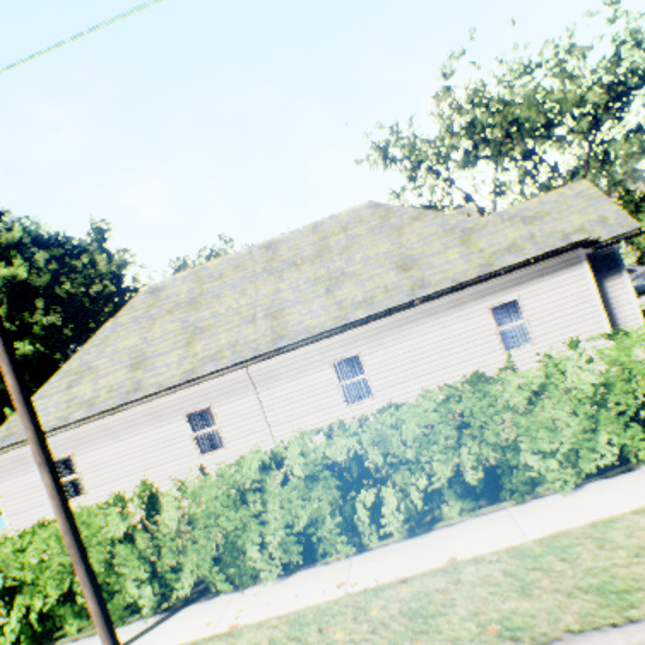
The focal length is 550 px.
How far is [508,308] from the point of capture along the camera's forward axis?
54.4 ft

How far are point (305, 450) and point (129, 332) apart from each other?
48.6ft

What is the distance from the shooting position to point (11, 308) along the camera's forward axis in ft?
146

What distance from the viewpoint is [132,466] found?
58.1 ft

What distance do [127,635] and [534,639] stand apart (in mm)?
5758

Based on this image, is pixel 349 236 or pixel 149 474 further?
pixel 349 236

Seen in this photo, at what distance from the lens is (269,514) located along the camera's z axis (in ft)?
25.1

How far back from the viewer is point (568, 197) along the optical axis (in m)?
18.0

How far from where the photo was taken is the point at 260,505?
25.1ft

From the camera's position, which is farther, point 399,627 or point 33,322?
point 33,322

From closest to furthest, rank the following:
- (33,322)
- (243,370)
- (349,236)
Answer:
(243,370)
(349,236)
(33,322)

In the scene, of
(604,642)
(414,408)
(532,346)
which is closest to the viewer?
(604,642)

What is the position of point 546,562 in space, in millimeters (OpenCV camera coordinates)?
(2333, 2495, 5499)

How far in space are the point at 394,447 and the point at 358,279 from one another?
36.4ft

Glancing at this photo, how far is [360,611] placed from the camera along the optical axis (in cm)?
584

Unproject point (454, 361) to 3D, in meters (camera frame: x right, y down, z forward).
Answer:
(4.00, 1.22, 16.42)

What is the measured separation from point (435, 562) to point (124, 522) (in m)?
4.56

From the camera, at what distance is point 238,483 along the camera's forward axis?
7665 millimetres

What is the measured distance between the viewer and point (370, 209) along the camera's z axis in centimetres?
2137

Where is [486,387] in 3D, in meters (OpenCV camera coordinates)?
(2.21, 0.89, 7.26)

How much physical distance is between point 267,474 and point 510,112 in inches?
1290

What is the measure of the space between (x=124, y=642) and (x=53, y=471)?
2.55 meters

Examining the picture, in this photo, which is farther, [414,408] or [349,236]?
[349,236]
